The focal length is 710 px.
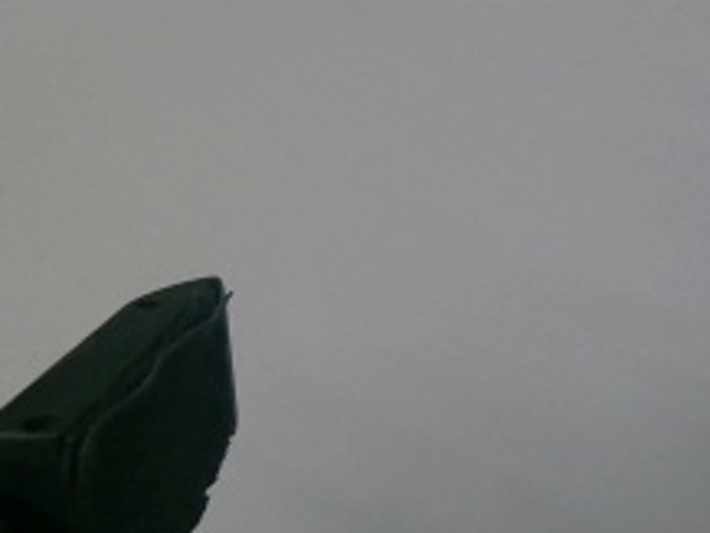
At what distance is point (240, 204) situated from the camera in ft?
0.756

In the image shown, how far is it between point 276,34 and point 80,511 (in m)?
0.266

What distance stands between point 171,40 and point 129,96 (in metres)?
0.042

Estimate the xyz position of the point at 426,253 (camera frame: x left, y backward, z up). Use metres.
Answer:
(-0.021, -0.198, 0.004)

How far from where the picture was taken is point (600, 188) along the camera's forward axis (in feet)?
0.658

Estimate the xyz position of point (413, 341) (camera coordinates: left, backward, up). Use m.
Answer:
(-0.015, -0.178, -0.019)

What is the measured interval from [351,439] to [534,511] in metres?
0.044

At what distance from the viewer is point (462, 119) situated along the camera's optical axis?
238 millimetres

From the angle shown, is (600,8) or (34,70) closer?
(600,8)

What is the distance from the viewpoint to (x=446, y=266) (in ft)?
0.633

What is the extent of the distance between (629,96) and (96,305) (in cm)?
17.8

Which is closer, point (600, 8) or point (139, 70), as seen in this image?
point (600, 8)

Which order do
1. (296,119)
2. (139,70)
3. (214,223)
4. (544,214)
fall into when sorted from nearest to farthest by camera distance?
(544,214) → (214,223) → (296,119) → (139,70)

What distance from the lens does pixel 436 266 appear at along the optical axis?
0.636 ft

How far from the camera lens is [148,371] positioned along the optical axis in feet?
0.255

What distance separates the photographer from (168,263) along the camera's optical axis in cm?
21.8

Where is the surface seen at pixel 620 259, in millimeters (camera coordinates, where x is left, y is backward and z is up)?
(-70, -180, 2)

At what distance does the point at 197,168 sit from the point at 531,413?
145 millimetres

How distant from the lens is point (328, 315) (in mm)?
190

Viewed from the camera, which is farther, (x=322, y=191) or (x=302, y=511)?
(x=322, y=191)

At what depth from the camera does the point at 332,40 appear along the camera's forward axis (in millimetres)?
292

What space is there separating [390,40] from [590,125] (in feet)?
0.320

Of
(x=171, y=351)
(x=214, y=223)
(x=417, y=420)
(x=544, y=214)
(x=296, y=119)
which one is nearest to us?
(x=171, y=351)
